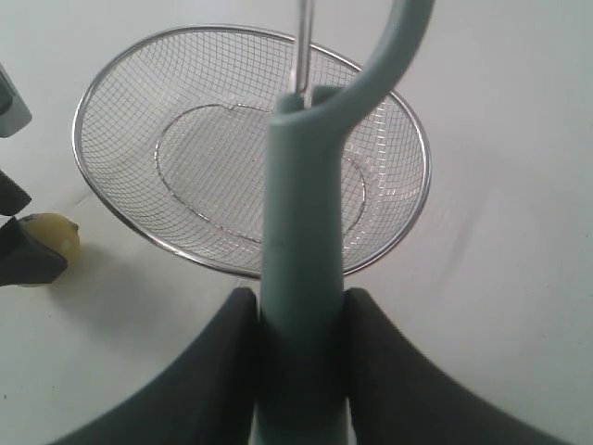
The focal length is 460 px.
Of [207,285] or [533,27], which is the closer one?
[207,285]

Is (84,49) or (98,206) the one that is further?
(84,49)

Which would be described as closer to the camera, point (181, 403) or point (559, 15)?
point (181, 403)

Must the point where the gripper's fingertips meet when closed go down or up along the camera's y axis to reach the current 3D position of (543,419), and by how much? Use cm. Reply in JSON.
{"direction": "down", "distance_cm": 11.7}

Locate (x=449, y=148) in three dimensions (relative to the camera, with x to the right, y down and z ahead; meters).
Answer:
(0.141, -0.049, 0.419)

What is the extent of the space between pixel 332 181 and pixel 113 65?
36.9cm

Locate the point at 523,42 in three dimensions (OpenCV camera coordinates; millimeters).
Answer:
(229, -161, 462)

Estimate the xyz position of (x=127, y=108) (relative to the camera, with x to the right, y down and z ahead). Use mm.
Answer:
(-160, -90, 439)

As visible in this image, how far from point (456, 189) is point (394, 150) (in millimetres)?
68

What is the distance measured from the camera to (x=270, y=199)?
0.355ft

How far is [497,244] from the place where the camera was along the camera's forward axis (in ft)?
1.235

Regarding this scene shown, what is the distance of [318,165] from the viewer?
10.4 centimetres

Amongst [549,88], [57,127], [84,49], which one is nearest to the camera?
[549,88]

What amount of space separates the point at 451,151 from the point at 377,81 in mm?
338

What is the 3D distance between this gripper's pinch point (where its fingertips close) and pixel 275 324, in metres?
0.018

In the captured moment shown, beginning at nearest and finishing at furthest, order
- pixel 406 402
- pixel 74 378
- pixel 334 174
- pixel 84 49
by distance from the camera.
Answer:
1. pixel 406 402
2. pixel 334 174
3. pixel 74 378
4. pixel 84 49

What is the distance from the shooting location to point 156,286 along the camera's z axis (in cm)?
39.4

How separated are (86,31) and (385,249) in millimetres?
451

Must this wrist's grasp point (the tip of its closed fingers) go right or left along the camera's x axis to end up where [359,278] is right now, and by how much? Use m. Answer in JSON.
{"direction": "right", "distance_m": 0.051}

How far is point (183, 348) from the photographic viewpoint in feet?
1.209

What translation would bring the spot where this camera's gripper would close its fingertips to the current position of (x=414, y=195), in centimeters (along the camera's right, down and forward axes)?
(8.9, -3.9, 22.7)

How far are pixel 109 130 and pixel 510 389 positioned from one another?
0.395 meters

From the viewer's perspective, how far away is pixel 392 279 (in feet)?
1.227

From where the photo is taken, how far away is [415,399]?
0.230 ft

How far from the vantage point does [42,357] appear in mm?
379

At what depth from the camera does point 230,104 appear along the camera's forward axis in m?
0.466

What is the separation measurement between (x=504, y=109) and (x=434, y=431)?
0.427 m
